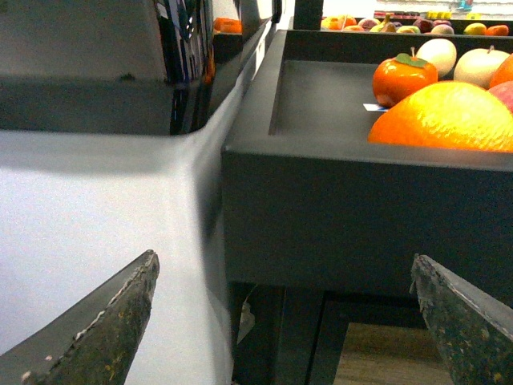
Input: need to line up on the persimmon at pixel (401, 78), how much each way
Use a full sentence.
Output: For the TCP to aim directly at the persimmon at pixel (401, 78), the required in-plane correction is 16.2 centimetres right and 0.3 centimetres up.
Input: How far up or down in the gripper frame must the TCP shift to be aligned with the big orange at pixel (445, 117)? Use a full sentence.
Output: The vertical component of the big orange at pixel (445, 117)'s offset from the gripper axis, in the wrist image, is 1.6 centimetres up.
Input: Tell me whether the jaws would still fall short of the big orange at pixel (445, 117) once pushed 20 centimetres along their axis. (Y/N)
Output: N.
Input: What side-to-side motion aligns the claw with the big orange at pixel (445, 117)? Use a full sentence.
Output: The side-to-side move that centers the gripper on the big orange at pixel (445, 117) is 10.2 centimetres right.
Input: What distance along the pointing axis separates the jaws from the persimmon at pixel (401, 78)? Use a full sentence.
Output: The remaining forward travel before the fingers are even with the persimmon at pixel (401, 78) is 31.5 centimetres.
